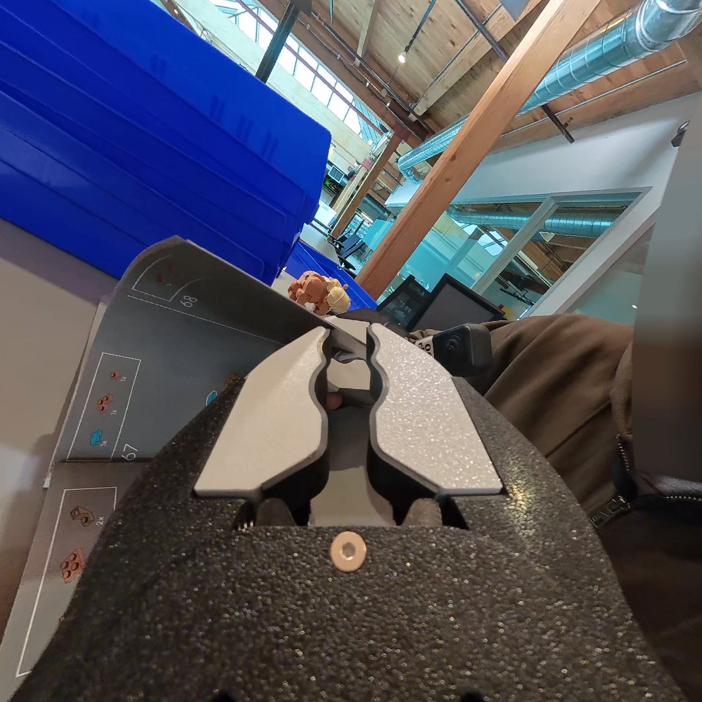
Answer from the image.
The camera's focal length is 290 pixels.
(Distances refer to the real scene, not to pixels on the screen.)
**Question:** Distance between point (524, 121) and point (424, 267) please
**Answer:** 2.23 m.

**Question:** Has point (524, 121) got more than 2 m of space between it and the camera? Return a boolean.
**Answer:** True

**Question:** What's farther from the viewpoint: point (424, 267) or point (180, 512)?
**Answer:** Point (424, 267).

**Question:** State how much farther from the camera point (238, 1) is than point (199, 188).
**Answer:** 4.43 m.

